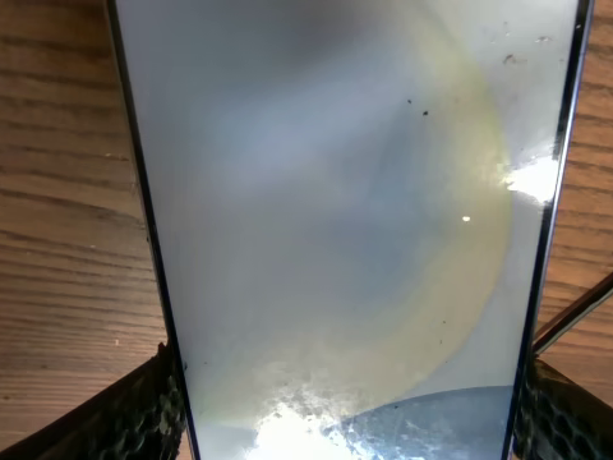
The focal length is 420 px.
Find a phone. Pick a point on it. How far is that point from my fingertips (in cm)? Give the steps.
Where the fingertips would meet: at (350, 377), depth ≈ 9.5 cm
Phone: at (349, 123), depth ≈ 7.3 cm
Forward = object depth - fingertip depth = 7.3 - 9.5 = -2.2 cm
Right of the fingertips ≈ 0.0 cm
Down from the fingertips ≈ -5.2 cm
Total distance = sqrt(forward^2 + right^2 + down^2) = sqrt((-2.2)^2 + 0.0^2 + (-5.2)^2) = 5.6 cm
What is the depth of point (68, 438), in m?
0.058
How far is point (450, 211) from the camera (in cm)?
7.8
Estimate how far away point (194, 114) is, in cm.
7.3
